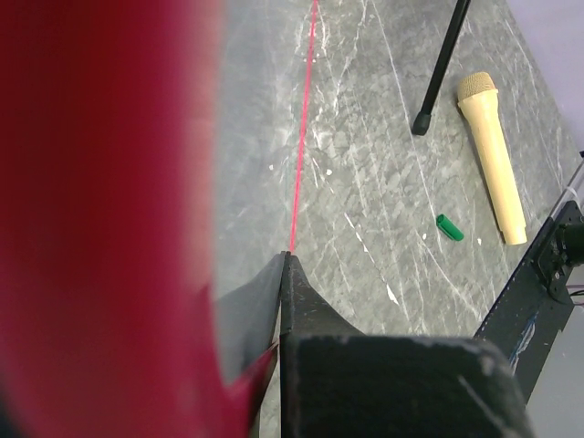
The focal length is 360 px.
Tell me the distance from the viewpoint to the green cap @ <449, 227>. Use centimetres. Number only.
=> 42.1
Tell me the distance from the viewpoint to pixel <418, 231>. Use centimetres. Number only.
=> 40.2
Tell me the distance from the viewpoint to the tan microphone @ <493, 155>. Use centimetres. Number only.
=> 46.8
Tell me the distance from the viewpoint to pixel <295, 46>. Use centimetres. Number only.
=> 35.8
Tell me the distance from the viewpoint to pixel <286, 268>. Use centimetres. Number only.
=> 12.6
